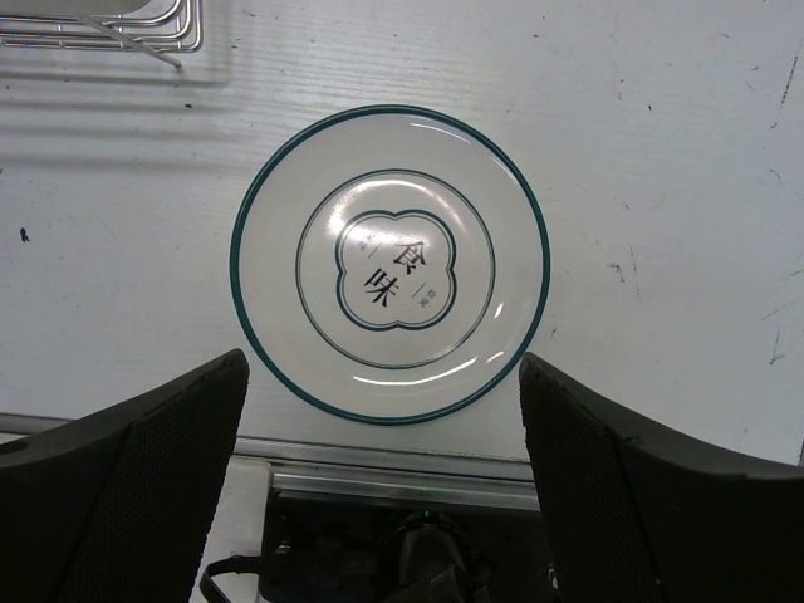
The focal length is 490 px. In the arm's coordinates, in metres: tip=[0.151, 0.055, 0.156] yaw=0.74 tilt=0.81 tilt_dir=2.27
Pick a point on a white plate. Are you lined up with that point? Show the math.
White plate: at (390, 260)
Spot straight below the gripper: (379, 317)
Error right in the image ≈ 0.006 m
Error up in the image ≈ 0.034 m
Image right, in the arm's axes = (cos(yaw), sin(yaw)) = (cos(0.74), sin(0.74)) = (0.738, 0.674)
Image up, in the arm's axes = (-sin(yaw), cos(yaw)) = (-0.674, 0.738)
Move = error right * image right + error up * image up = 0.006 * (0.738, 0.674) + 0.034 * (-0.674, 0.738) = (-0.018, 0.029) m
New position = tip + move = (0.151, 0.055) + (-0.018, 0.029) = (0.133, 0.084) m
Length of the move = sqrt((-0.018)^2 + 0.029^2) = 0.034 m
Lined up (within 0.02 m)? 0.034 >= 0.02, so no
